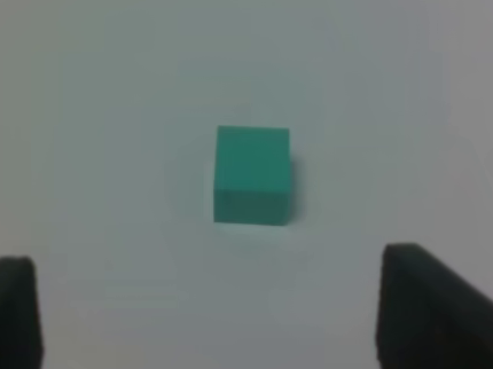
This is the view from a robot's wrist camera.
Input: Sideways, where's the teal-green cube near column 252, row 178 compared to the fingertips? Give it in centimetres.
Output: right: 4.3
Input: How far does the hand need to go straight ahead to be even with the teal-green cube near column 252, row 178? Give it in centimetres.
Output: 22.4
